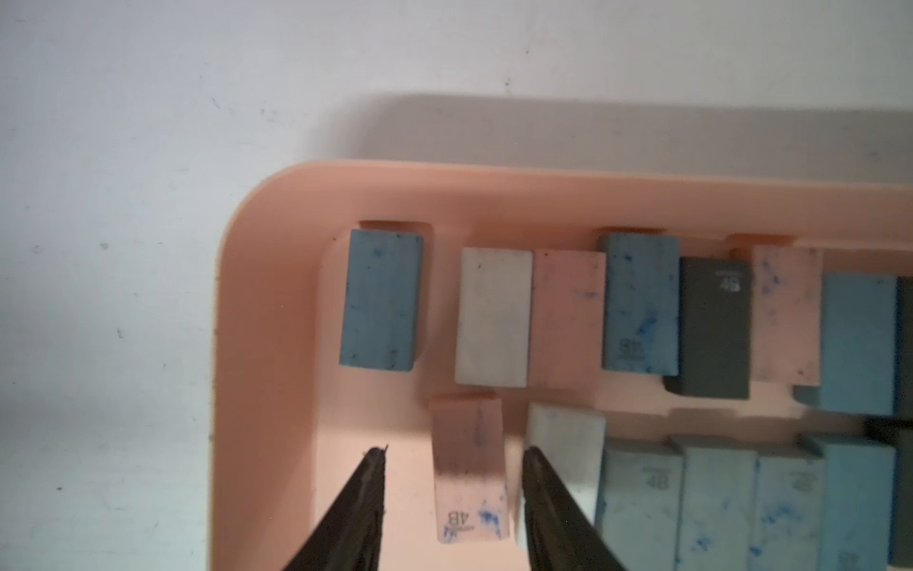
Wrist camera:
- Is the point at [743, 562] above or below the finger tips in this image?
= below
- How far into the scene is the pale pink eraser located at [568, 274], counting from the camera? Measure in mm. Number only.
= 110
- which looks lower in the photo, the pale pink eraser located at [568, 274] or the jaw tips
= the jaw tips
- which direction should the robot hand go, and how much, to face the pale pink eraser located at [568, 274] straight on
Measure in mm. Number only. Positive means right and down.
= 39, -41
